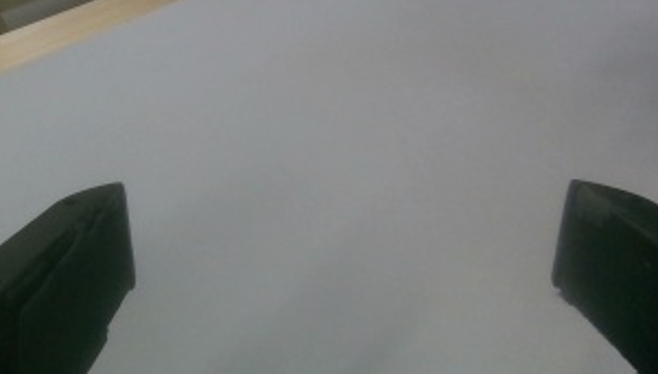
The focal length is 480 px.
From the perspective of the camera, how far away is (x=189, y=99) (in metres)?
0.309

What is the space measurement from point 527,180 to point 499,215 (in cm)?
3.4

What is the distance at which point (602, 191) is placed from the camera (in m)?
0.088

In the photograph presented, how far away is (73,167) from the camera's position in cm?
26.4

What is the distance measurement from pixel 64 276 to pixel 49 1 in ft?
5.387

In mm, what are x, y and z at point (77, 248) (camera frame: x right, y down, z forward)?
(-39, 10, 72)

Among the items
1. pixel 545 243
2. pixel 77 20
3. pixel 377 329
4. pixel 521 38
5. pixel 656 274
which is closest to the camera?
pixel 656 274

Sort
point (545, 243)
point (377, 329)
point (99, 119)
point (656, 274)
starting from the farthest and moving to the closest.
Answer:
1. point (99, 119)
2. point (545, 243)
3. point (377, 329)
4. point (656, 274)

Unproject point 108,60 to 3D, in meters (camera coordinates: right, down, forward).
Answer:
(-0.163, -0.094, 0.336)

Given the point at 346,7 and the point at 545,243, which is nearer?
the point at 545,243

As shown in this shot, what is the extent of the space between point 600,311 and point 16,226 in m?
0.256

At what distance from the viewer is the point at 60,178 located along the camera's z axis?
0.258 meters

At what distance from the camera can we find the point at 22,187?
0.828 ft

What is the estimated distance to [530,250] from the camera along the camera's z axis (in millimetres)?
238

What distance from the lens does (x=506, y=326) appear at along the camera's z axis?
0.210 m

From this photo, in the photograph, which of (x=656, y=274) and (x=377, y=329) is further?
(x=377, y=329)

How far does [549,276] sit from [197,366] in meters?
0.163

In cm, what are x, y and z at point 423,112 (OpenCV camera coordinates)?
(5.9, -4.8, 30.7)

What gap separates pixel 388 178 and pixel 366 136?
3.6 centimetres

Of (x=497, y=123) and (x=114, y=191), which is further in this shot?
(x=497, y=123)

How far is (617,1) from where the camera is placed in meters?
0.417

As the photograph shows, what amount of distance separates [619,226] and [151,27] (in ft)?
1.208

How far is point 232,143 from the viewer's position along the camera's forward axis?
281 mm
